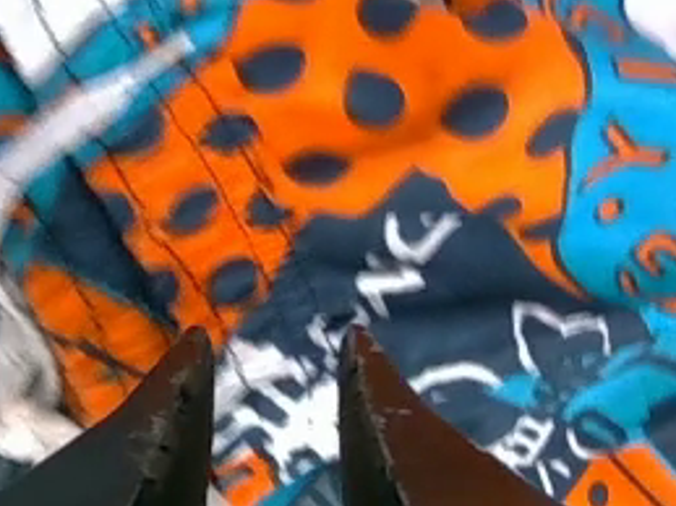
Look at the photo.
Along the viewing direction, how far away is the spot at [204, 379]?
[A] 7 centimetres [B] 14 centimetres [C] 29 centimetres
[B]

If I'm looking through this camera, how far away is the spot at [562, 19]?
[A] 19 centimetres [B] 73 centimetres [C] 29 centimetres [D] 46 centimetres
[A]

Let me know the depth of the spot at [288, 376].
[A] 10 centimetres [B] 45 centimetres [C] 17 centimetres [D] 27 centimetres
[C]

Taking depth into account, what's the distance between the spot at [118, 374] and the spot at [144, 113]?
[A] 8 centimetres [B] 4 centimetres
[B]

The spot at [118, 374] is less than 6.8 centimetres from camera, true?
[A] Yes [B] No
[B]

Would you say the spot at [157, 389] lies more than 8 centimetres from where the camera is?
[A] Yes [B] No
[A]

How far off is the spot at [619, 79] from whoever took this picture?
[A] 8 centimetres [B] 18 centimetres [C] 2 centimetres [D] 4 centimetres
[B]

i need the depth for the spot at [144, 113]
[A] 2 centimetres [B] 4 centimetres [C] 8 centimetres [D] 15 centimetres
[D]

